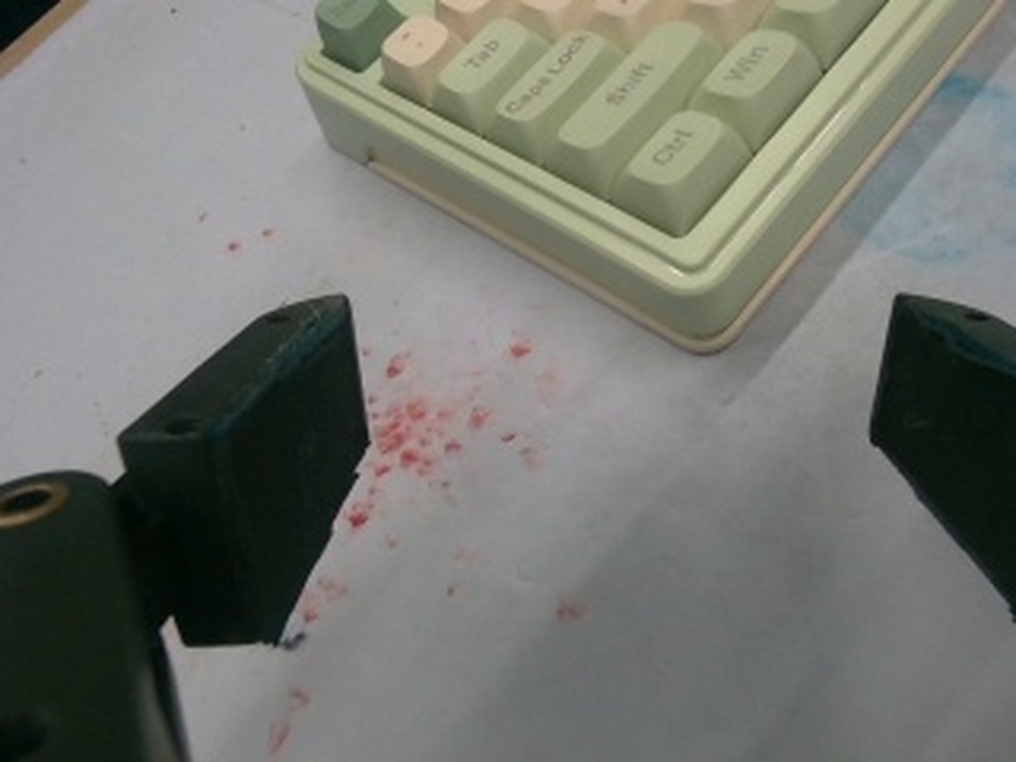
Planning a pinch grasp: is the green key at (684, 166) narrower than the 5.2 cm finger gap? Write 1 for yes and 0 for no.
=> 1
